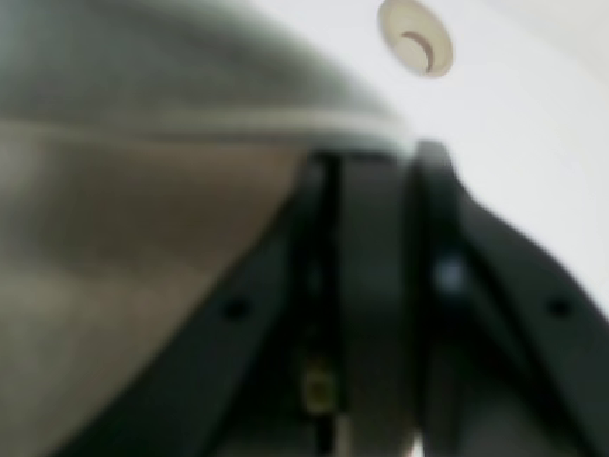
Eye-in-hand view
With pixel [201, 360] set to zero depth, pixel [594, 193] sits at 0.567 m.
With pixel [529, 435] set to zero depth, pixel [519, 37] sits at 0.607 m.
With pixel [217, 425] set to zero depth, pixel [537, 220] sits at 0.522 m.
